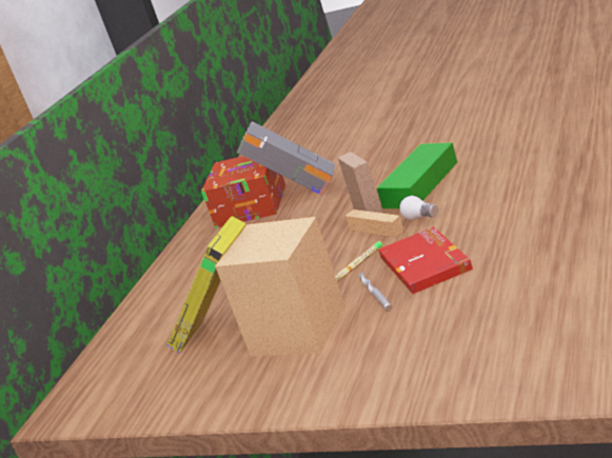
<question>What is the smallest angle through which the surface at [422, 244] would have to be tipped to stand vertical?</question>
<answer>90 degrees.</answer>
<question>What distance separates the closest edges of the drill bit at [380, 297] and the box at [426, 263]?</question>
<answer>1.1 in.</answer>
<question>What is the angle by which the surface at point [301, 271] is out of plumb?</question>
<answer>0 degrees.</answer>
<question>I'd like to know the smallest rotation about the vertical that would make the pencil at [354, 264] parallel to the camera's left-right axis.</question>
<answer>45 degrees.</answer>
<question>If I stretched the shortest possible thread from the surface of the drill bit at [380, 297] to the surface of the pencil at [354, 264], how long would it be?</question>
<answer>0.8 in.</answer>
